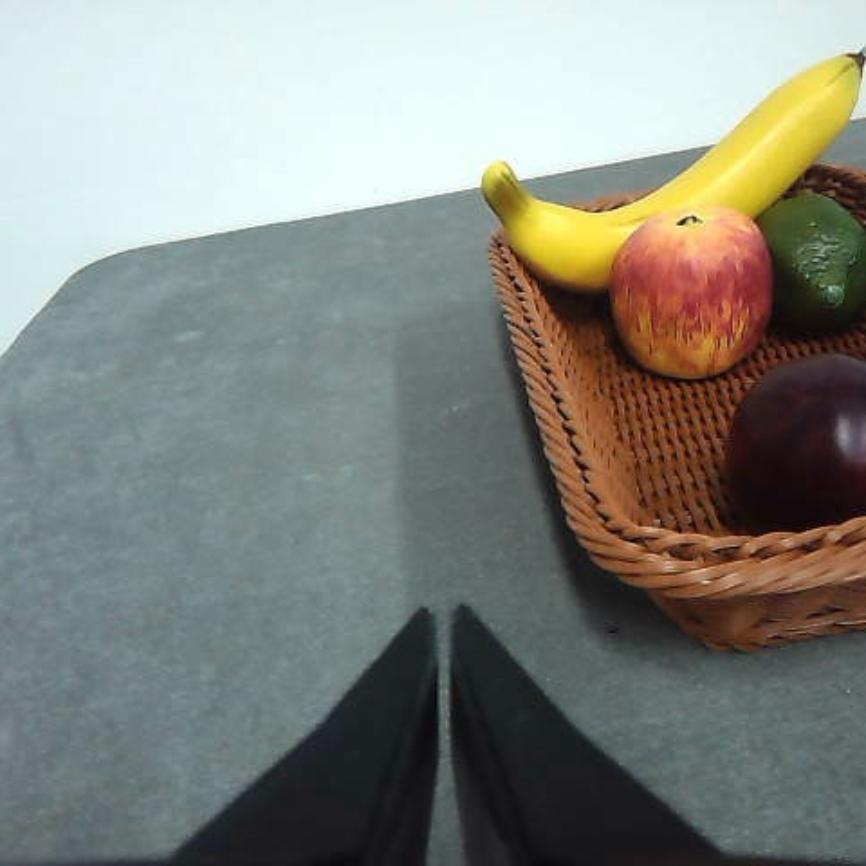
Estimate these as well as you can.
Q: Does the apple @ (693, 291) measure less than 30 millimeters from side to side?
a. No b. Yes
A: a.
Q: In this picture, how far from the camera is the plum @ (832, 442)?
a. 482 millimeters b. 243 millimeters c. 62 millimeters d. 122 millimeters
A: b.
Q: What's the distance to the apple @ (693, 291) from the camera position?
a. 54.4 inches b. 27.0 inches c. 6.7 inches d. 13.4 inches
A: d.
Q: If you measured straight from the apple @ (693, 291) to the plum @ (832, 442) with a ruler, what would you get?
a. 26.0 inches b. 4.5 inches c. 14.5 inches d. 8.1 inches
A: b.
